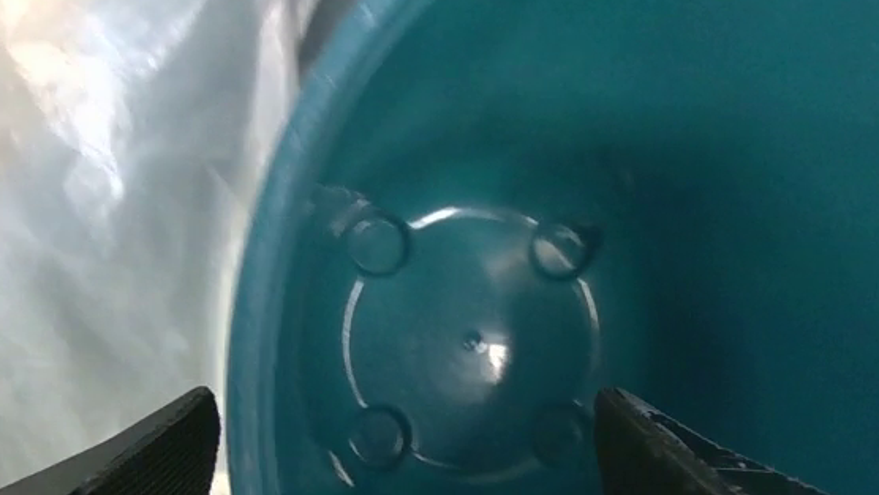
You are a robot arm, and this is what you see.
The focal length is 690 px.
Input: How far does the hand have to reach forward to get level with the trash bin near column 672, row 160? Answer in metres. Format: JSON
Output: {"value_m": 0.060}
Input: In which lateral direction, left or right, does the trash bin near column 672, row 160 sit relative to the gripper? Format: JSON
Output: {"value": "right"}
